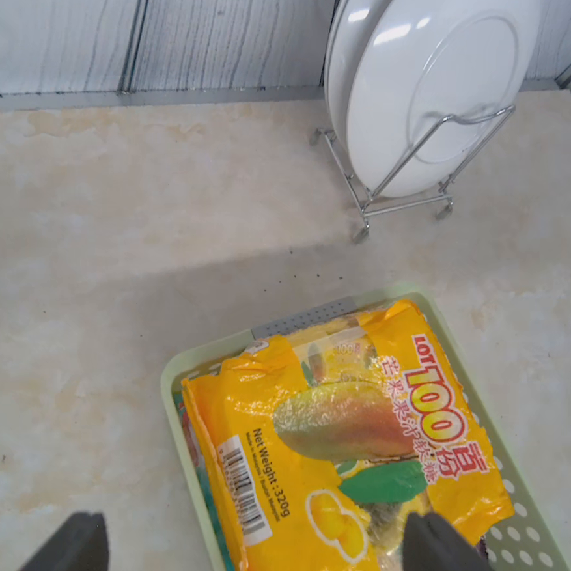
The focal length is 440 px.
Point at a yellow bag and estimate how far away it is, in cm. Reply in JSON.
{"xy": [338, 428], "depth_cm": 23.6}
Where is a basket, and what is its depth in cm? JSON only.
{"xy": [524, 555], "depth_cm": 28.2}
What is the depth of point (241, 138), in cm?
45.2
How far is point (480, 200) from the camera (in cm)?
51.0
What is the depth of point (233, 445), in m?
0.22
